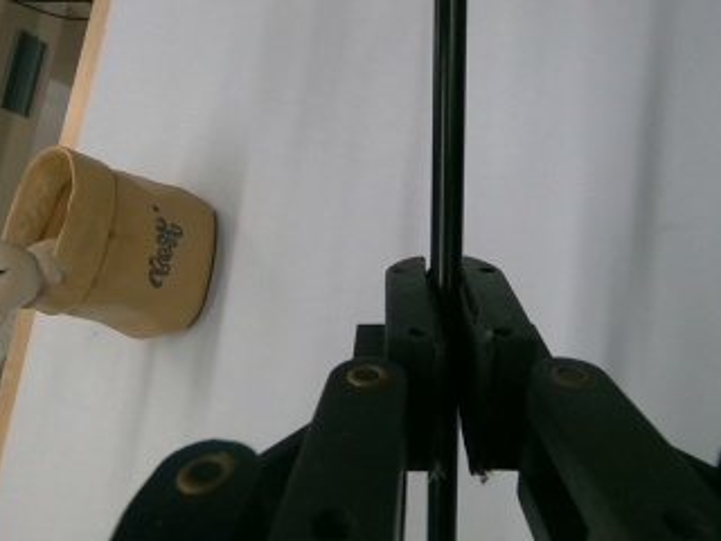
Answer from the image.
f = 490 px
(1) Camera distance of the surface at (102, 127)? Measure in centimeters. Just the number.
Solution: 39.6
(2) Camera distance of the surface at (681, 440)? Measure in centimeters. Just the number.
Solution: 13.1
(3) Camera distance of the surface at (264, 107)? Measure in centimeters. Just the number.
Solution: 27.5
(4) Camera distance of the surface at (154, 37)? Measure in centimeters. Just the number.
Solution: 37.2
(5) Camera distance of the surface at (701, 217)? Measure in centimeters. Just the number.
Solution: 13.8
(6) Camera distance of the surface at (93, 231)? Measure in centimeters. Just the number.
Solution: 22.0
